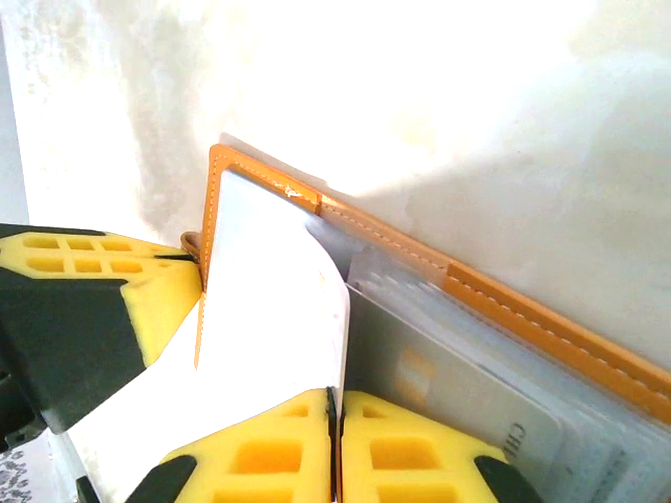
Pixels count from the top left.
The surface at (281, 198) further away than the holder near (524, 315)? Yes.
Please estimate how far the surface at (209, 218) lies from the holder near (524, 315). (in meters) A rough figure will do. About 0.12 m.
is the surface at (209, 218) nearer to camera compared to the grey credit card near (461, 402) No.
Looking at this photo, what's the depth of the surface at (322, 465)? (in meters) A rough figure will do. About 0.06 m.
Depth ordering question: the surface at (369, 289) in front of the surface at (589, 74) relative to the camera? No.
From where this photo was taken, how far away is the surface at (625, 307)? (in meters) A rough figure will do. About 0.07 m.
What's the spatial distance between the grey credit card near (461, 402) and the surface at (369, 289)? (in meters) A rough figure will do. About 0.03 m.
